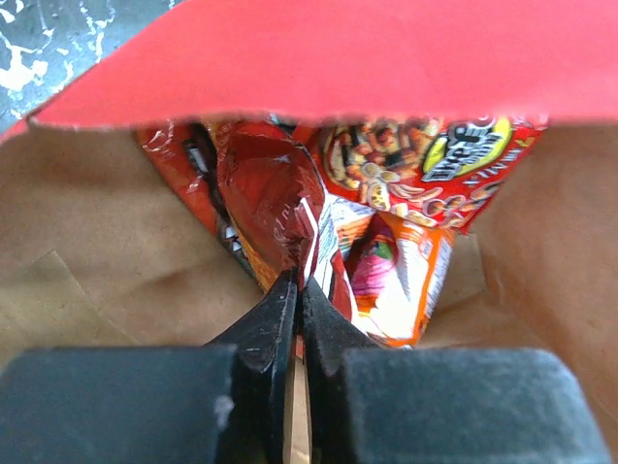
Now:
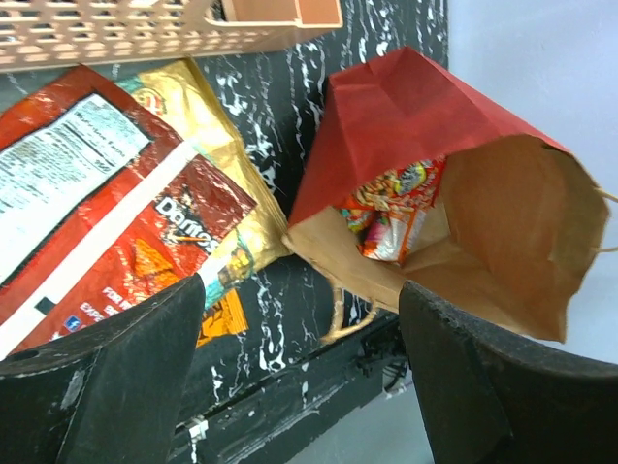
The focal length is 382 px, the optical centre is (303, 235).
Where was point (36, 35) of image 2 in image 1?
out of view
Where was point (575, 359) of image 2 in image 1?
on the gripper
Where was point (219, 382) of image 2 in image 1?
out of view
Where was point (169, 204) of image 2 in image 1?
out of view
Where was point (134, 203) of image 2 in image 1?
out of view
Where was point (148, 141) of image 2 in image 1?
out of view
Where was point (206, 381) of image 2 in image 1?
out of view
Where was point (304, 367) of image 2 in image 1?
out of view
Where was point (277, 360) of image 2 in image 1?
out of view
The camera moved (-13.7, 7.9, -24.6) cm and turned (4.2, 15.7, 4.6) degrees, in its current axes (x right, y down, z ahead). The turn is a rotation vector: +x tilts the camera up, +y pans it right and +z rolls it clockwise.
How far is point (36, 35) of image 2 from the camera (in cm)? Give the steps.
Match in image 1: out of view, so can't triangulate
Depth by eye ≈ 21.8 cm
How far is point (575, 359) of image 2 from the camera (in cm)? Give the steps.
Match in image 1: it moves with the camera, so can't triangulate
Depth by eye ≈ 7.0 cm
